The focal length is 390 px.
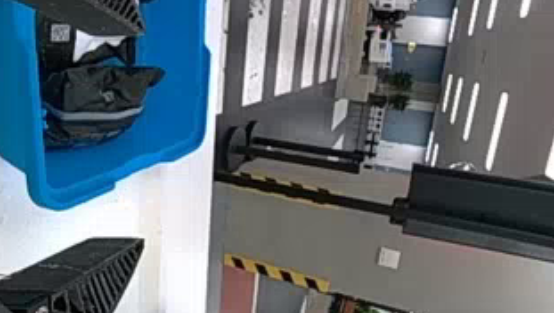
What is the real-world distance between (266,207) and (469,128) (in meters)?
6.412

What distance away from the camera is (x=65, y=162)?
1.063ft

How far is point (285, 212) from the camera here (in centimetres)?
270.3

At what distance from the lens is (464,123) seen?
8118 millimetres

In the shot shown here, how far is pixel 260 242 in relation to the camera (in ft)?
9.232

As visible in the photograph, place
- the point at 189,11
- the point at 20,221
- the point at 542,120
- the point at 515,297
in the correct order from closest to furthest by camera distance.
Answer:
the point at 20,221 → the point at 189,11 → the point at 515,297 → the point at 542,120

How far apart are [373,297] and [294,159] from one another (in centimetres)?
108.0

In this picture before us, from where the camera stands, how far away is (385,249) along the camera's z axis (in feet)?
8.312

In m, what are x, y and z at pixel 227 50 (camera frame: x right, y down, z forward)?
(-0.311, -0.664, 2.380)

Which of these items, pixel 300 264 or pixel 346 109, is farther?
pixel 346 109

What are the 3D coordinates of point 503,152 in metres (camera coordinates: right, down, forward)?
(3.269, -0.066, 5.502)

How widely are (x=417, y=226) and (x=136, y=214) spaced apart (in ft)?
4.991

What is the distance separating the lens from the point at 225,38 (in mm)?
2332

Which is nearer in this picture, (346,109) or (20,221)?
(20,221)

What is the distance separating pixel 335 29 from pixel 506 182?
4578mm

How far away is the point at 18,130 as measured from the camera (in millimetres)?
270

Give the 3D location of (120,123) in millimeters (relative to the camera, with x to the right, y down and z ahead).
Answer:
(-147, -31, 361)

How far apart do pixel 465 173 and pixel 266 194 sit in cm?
139.0

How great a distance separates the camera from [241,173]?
2817 mm

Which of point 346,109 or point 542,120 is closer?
point 542,120

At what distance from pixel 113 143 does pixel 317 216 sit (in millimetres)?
2331

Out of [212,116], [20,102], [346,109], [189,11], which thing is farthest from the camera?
[346,109]

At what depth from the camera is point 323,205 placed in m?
2.607
